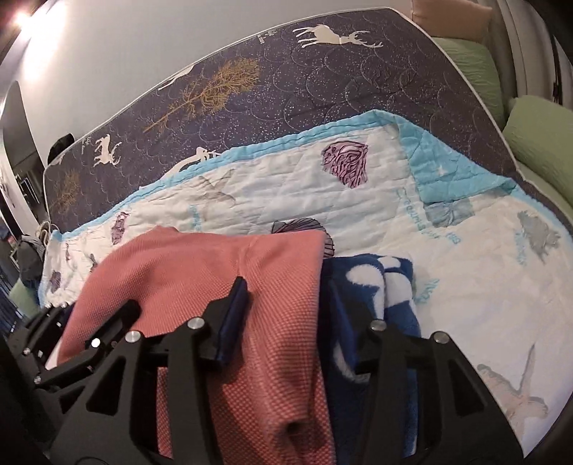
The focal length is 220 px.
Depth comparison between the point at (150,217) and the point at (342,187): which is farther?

the point at (150,217)

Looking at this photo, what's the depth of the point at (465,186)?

31.1 centimeters

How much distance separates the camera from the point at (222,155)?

45.1 centimeters

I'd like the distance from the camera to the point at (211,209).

38.9 centimeters

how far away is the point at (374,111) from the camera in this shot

38.9 centimeters

